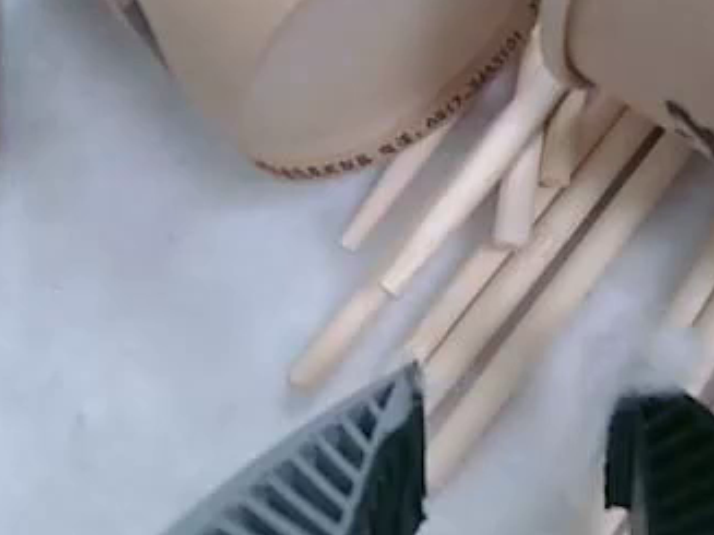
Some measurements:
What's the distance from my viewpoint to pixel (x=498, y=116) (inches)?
6.0
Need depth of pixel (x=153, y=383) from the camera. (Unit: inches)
6.7
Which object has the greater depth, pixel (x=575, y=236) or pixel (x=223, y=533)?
pixel (x=575, y=236)
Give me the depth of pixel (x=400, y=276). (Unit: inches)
5.9
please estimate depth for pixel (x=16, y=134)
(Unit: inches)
7.7
